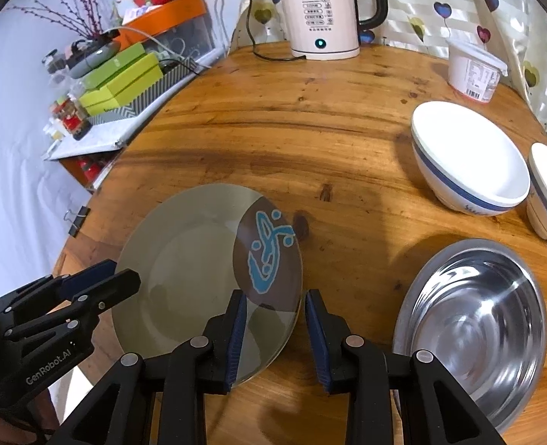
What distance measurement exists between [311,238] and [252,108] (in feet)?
0.694

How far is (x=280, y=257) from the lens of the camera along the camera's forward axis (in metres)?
0.129

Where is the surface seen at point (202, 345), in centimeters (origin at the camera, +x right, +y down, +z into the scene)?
(-2.5, 4.2, 7.1)

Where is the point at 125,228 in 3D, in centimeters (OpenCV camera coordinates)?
(-16.5, 0.4, 22.6)

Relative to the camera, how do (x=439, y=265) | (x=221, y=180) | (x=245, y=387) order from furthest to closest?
(x=221, y=180), (x=245, y=387), (x=439, y=265)

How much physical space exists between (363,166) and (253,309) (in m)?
0.157

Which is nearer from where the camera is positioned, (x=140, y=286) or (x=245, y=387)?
(x=245, y=387)

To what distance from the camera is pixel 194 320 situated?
133 mm

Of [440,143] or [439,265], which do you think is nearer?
[439,265]

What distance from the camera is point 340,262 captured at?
6.27 inches

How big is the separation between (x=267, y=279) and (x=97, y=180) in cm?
97.4

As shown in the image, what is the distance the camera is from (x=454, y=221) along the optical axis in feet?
0.504

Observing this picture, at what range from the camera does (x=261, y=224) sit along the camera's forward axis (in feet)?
0.475

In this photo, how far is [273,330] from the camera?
11.0 centimetres

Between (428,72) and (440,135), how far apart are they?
1.050 feet

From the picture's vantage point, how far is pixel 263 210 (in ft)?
0.485

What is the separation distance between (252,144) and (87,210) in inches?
10.20

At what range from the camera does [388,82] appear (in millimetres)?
283

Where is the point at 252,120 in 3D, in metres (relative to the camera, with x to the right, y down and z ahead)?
(-0.026, -0.129, 0.275)

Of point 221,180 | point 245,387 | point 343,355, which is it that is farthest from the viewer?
point 221,180

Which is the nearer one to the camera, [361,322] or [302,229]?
[361,322]

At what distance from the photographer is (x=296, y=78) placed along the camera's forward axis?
32.3 centimetres

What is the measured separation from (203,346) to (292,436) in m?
0.103
